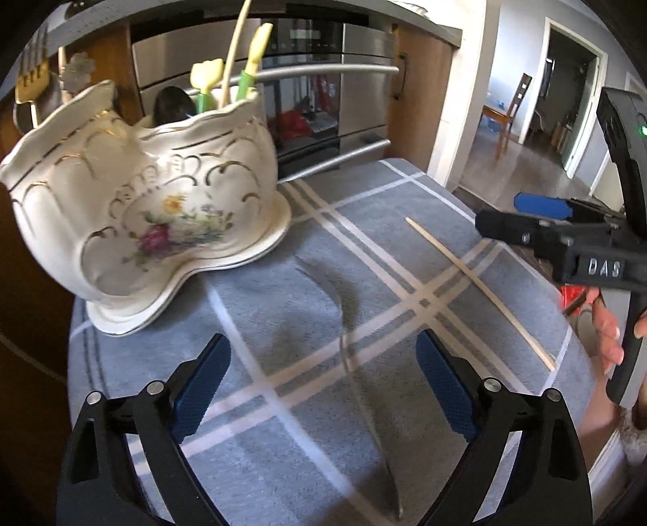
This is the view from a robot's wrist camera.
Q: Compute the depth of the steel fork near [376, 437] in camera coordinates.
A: Approximately 11.2 centimetres.
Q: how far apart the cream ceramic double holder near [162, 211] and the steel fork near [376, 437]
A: Approximately 16.8 centimetres.
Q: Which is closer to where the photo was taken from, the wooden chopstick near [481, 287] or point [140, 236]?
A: Point [140, 236].
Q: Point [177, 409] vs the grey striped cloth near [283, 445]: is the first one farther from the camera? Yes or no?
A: No.
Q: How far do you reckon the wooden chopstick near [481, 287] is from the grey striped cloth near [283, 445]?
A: Approximately 18.6 centimetres.
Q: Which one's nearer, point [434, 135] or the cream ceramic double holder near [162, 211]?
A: The cream ceramic double holder near [162, 211].
